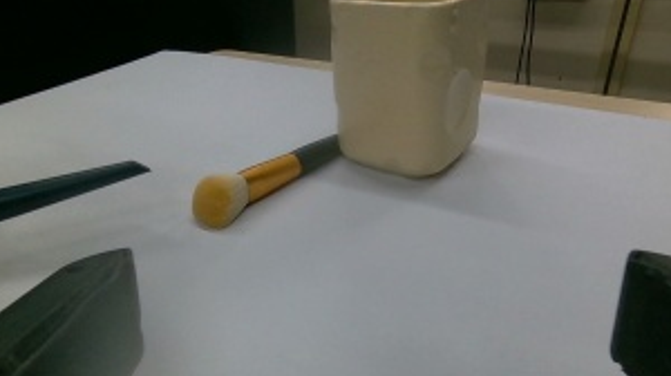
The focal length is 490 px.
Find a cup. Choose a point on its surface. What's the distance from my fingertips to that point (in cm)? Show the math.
Where the fingertips would meet: at (368, 260), depth ≈ 11.2 cm
Cup: at (408, 23), depth ≈ 26.3 cm
Ahead = object depth - fingertip depth = 26.3 - 11.2 = 15.1 cm
Right of the fingertips ≈ 3.4 cm
Down from the fingertips ≈ -12.0 cm
Distance = √(ahead² + right² + down²) = √(15.1² + 3.4² + (-12.0)²) = 19.6 cm
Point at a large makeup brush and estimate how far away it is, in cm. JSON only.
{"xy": [227, 193], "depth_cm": 28.3}
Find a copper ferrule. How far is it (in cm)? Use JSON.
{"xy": [276, 171], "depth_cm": 31.5}
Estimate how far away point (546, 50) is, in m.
1.377
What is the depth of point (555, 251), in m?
0.248
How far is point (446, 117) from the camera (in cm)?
29.6
